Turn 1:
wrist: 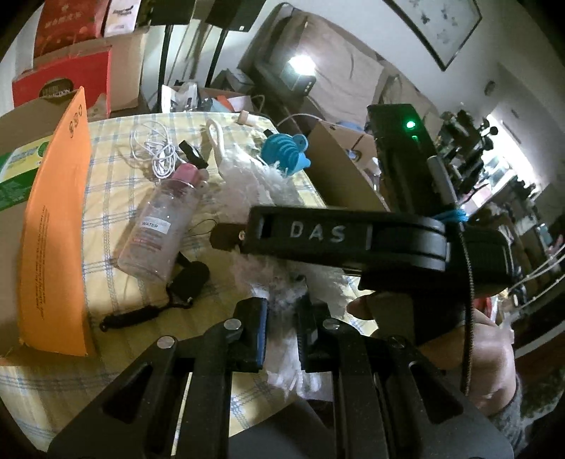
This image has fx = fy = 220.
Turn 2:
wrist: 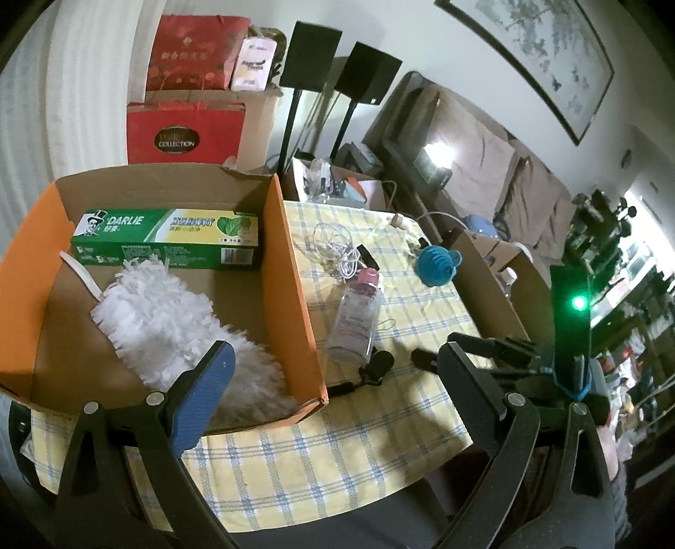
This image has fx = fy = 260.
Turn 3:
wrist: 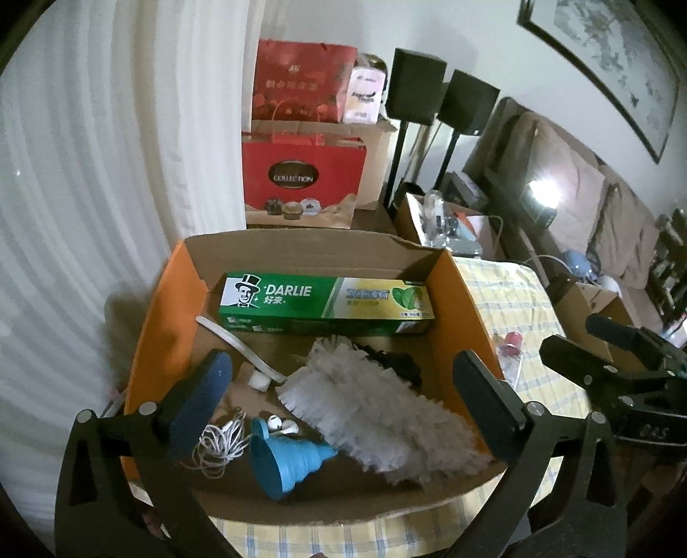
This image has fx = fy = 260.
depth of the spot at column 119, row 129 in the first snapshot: 9 inches
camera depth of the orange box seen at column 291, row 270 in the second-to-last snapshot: 8 inches
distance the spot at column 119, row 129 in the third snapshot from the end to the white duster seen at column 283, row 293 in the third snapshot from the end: 12 inches
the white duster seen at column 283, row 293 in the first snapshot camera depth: 4 inches
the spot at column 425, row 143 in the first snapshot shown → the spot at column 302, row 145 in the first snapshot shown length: 7 inches
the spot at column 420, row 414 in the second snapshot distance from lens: 9 inches
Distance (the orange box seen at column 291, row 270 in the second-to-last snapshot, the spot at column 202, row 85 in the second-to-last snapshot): 23 inches
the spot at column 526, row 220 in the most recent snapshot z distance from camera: 25 inches
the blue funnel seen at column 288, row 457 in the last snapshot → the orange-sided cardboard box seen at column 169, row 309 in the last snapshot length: 7 inches
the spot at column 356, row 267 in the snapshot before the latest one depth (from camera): 13 inches
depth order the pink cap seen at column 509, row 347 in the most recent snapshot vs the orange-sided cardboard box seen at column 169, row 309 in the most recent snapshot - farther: the pink cap
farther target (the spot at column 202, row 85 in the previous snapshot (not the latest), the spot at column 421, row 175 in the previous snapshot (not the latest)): the spot at column 421, row 175 in the previous snapshot (not the latest)
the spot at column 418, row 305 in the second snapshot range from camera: 13 inches
